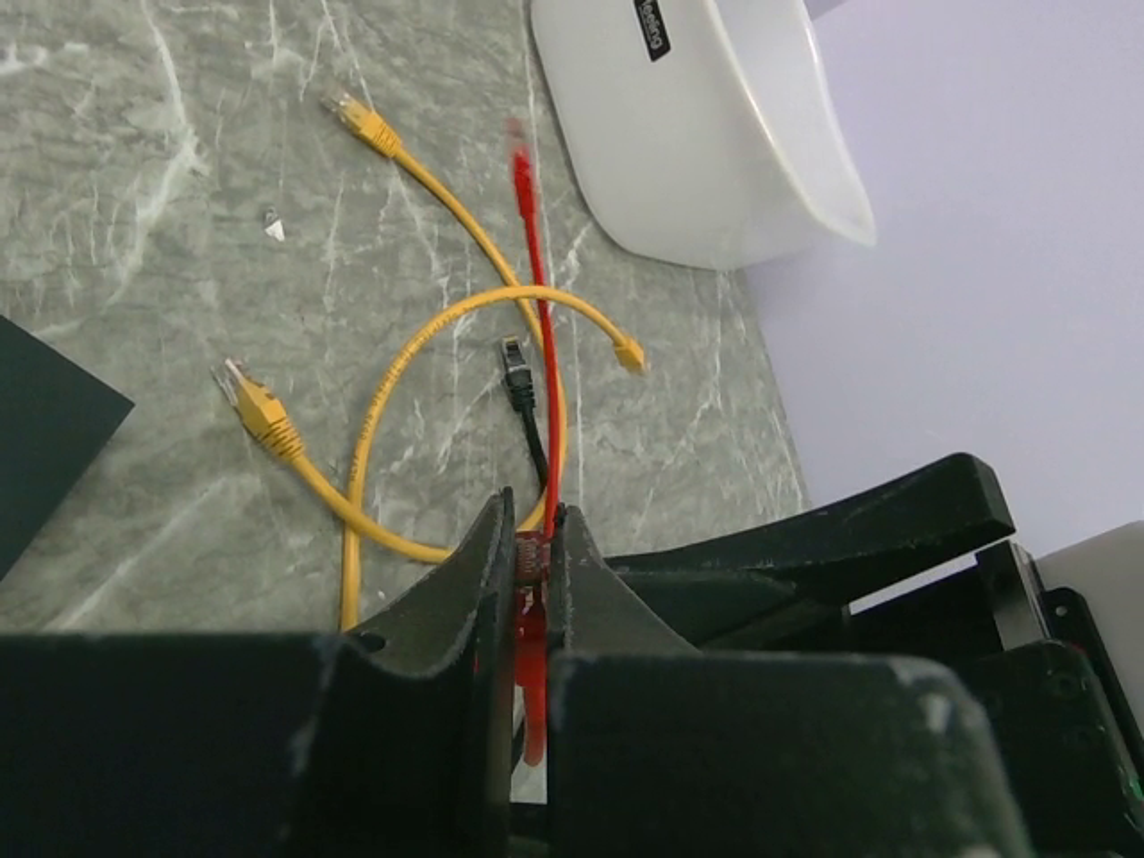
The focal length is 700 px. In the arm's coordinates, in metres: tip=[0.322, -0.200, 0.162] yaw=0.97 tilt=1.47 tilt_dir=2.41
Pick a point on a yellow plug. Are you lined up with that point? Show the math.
Yellow plug: at (263, 415)
Going straight down, the gripper lands at: (200, 620)
Error right in the picture ≈ -0.005 m, after correcting for the viewing angle (in raw pixels, the point is right of the landing spot)
Error up in the picture ≈ 0.071 m
Picture right, in the arm's axes = (cos(yaw), sin(yaw)) = (cos(0.97), sin(0.97)) = (0.565, 0.825)
Picture up, in the arm's axes = (-sin(yaw), cos(yaw)) = (-0.825, 0.565)
Move = error right * picture right + error up * picture up = -0.005 * (0.565, 0.825) + 0.071 * (-0.825, 0.565) = (-0.061, 0.036) m
New position = tip + move = (0.322, -0.200) + (-0.061, 0.036) = (0.261, -0.164) m
Length of the move = sqrt((-0.061)^2 + 0.036^2) = 0.071 m
Lined up (within 0.02 m)? 0.071 >= 0.02, so no
